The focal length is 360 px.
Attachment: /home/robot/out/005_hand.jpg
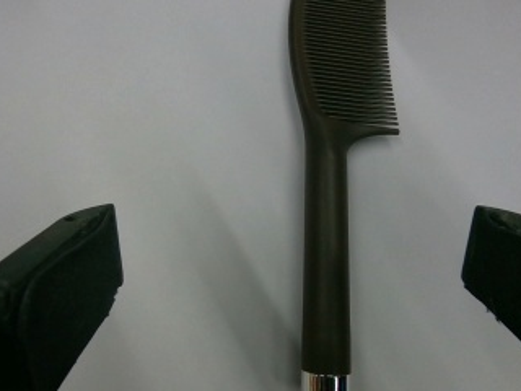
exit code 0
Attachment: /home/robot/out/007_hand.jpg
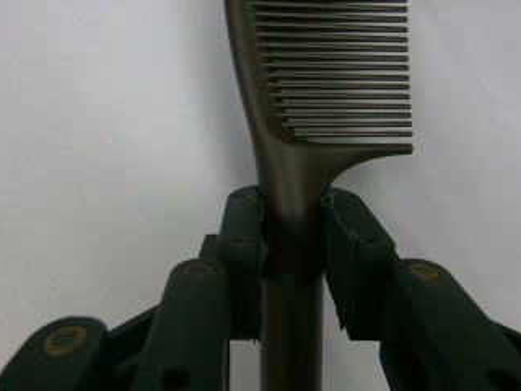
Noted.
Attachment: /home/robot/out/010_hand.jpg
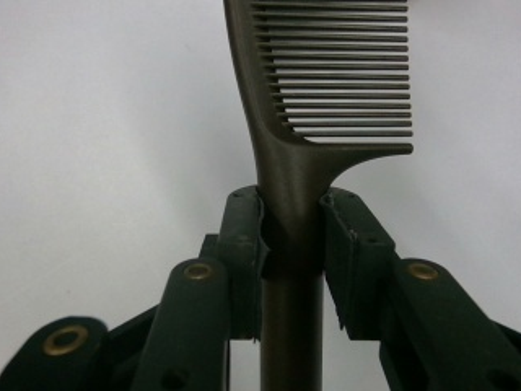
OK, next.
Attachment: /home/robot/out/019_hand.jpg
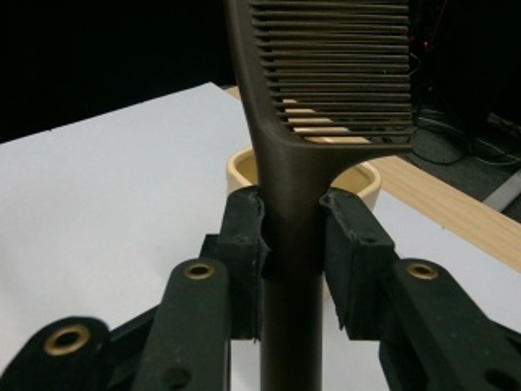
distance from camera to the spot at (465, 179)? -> 151.6cm.
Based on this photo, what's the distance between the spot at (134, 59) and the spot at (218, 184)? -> 76.5cm.
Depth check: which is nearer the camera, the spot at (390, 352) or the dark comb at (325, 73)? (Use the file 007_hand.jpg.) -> The spot at (390, 352).
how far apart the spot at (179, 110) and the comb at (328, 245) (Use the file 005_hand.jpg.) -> 9.5cm.
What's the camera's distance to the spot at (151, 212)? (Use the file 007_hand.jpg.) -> 12.6cm.
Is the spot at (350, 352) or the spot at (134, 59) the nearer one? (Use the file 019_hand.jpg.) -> The spot at (350, 352).
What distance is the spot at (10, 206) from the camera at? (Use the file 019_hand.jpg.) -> 34.6cm.
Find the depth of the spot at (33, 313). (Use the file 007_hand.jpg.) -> 12.8cm.
